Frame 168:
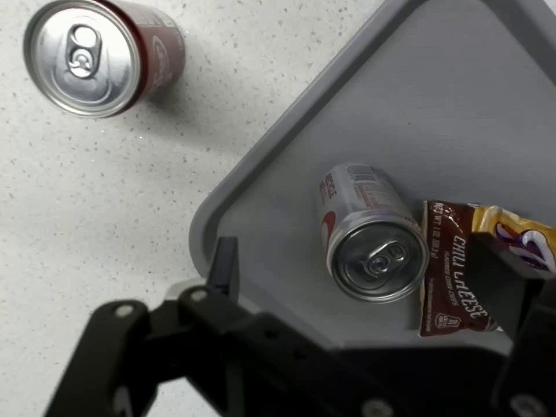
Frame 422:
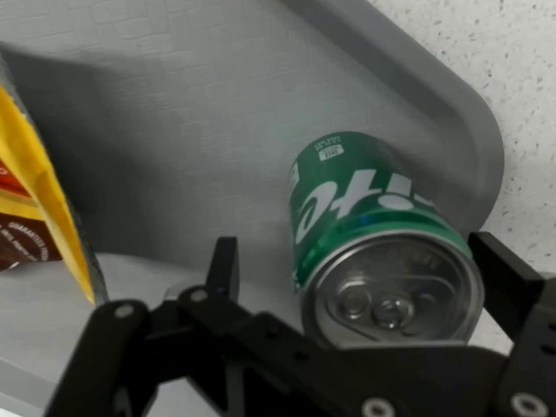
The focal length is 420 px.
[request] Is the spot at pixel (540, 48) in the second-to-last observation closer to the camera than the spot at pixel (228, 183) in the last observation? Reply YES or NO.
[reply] NO
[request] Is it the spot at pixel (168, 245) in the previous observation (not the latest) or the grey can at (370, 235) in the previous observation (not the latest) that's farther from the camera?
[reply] the spot at pixel (168, 245) in the previous observation (not the latest)
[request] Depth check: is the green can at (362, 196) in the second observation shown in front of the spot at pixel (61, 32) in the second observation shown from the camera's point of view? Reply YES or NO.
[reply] YES
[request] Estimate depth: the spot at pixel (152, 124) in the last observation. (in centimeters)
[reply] 20.5 cm
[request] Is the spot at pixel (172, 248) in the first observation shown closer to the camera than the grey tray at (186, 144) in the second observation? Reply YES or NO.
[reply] NO
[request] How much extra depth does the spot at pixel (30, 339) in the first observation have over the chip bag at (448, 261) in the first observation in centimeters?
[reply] 6.6 cm
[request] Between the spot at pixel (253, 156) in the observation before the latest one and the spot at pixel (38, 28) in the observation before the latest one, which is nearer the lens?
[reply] the spot at pixel (38, 28) in the observation before the latest one
